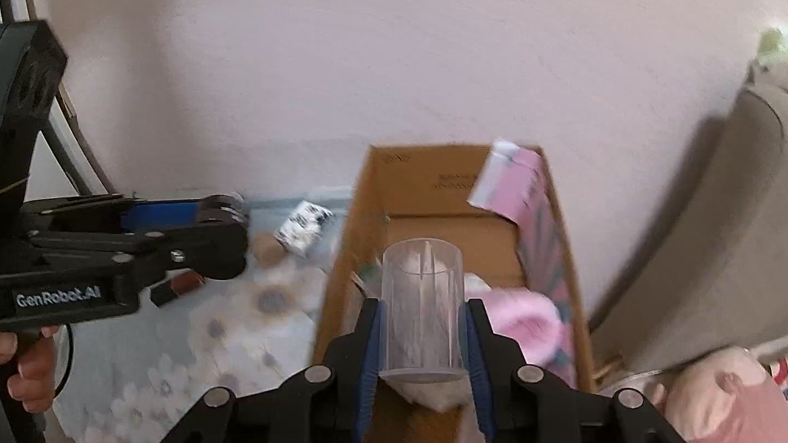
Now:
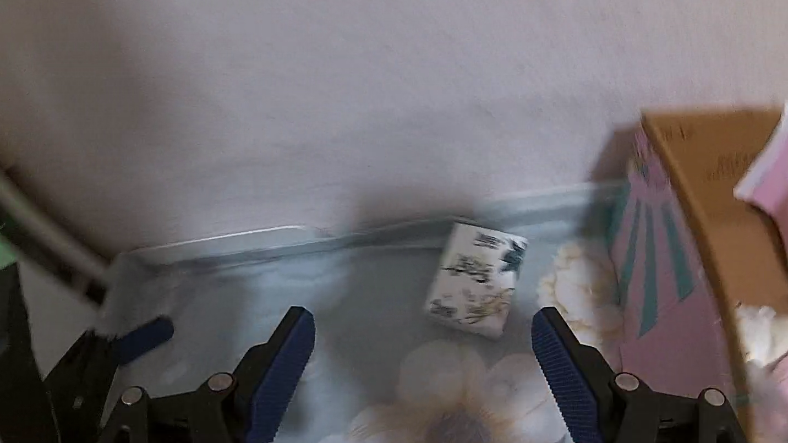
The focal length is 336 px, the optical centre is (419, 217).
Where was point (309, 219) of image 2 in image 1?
[238, 187]
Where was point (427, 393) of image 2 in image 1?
[266, 278]
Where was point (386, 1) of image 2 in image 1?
[267, 100]
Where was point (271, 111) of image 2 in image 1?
[228, 132]
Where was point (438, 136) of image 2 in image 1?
[289, 154]
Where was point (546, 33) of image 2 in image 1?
[321, 115]
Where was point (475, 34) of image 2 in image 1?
[296, 114]
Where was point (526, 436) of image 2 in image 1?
[301, 305]
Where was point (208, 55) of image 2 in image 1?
[208, 103]
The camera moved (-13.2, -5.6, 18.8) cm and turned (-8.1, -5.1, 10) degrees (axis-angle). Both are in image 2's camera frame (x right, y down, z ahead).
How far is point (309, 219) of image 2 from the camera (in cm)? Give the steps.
Match in image 1: (238, 187)
Lens distortion: too large to triangulate
Estimated depth ≈ 20.6 cm
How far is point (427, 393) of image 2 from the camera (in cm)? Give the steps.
Match in image 1: (266, 278)
Lens distortion: too large to triangulate
Estimated depth ≈ 17.0 cm
